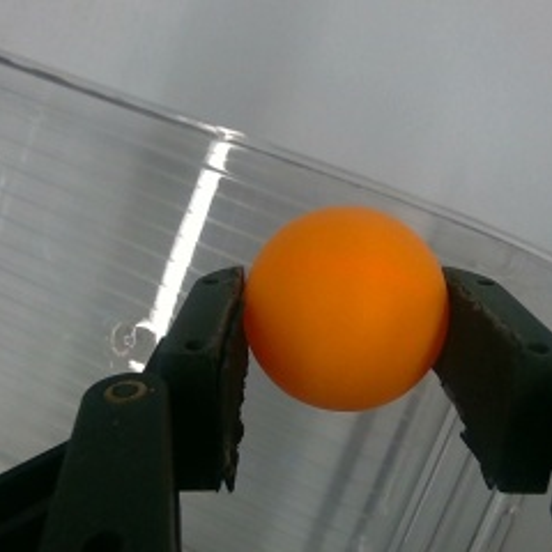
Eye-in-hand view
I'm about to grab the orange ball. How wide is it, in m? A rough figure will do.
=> 0.03
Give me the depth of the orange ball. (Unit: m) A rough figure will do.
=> 0.08
